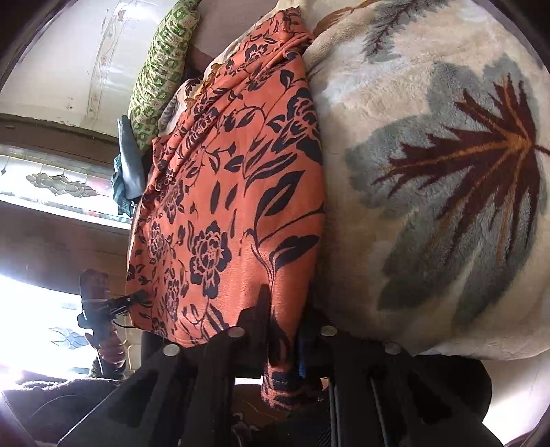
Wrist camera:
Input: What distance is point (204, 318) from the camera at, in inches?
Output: 7.2
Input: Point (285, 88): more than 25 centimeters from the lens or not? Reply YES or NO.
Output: NO
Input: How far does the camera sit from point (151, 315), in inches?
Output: 13.2
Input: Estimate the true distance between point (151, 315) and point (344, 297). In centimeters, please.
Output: 37.9
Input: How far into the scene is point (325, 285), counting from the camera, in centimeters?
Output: 11.5
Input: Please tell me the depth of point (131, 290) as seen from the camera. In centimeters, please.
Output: 34.5
